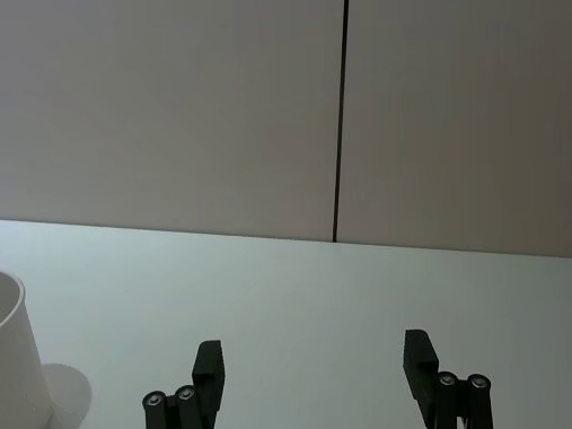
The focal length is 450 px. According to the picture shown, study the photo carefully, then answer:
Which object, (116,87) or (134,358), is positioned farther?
(116,87)

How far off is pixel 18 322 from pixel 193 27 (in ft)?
1.089

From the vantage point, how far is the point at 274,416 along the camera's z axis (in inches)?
15.53

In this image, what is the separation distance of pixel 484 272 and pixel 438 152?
16.3cm

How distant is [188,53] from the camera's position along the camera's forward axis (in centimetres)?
49.3

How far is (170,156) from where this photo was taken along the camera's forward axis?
22.10 inches

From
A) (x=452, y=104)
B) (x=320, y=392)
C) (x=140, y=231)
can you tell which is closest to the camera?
(x=320, y=392)

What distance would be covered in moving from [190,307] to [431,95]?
1.158 feet

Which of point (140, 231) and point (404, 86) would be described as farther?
point (140, 231)

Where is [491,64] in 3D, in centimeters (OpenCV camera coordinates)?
(21.7, -15.9, 45.8)

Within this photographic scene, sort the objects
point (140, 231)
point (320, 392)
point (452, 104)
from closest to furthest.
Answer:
point (320, 392) < point (452, 104) < point (140, 231)

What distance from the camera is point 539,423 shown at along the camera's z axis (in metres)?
0.396

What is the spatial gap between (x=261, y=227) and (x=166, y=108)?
0.192 m

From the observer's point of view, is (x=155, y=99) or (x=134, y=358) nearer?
(x=134, y=358)

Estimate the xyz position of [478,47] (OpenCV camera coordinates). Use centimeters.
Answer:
(20.1, -17.4, 45.1)

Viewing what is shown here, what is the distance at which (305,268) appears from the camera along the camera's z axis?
1.765 ft

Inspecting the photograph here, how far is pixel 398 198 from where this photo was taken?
0.552 metres

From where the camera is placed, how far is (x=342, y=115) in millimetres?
509

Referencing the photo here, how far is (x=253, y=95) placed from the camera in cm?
50.9

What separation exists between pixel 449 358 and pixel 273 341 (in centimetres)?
18.2

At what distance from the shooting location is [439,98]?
483 millimetres

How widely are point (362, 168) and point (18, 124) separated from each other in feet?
1.411

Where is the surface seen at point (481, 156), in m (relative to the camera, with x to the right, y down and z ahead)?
(0.230, -0.068, 0.510)
